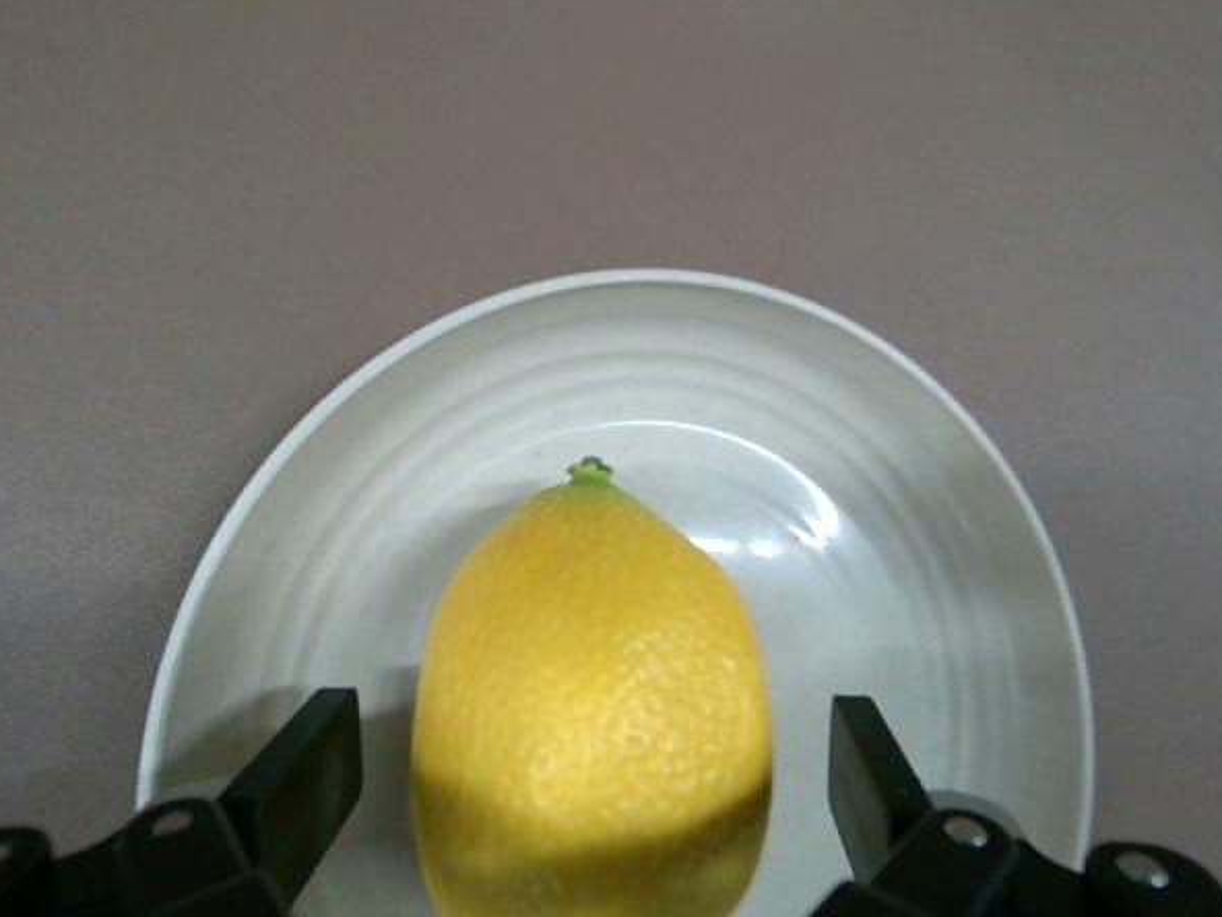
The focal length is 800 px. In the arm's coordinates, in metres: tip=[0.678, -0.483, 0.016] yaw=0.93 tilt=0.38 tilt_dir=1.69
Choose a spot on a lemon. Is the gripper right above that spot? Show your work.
Lemon: pixel (593, 711)
Where the gripper would land: (596, 732)
Gap right in the image: about -0.011 m
Gap up in the image: about 0.013 m
Image right, in the arm's axes = (cos(yaw), sin(yaw)) = (cos(0.93), sin(0.93)) = (0.598, 0.802)
Image up, in the arm's axes = (-sin(yaw), cos(yaw)) = (-0.802, 0.598)
Move = gap right * image right + gap up * image up = -0.011 * (0.598, 0.802) + 0.013 * (-0.802, 0.598) = (-0.017, -0.001) m
Target = tip + move = (0.678, -0.483) + (-0.017, -0.001) = (0.661, -0.484) m
Length of the move = sqrt((-0.017)^2 + (-0.001)^2) = 0.017 m
Lined up (within 0.02 m)? 0.017 < 0.02, so yes
